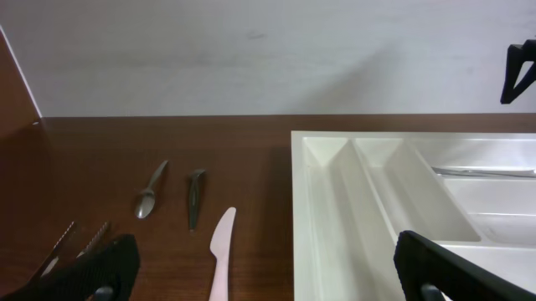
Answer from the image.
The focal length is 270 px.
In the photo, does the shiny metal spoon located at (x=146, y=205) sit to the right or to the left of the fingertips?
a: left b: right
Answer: a: left
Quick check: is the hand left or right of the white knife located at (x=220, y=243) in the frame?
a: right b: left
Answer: a: right
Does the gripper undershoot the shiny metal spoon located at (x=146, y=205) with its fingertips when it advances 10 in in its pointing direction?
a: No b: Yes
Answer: a: No
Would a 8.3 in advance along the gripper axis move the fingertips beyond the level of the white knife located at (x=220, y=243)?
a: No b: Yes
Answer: b: Yes
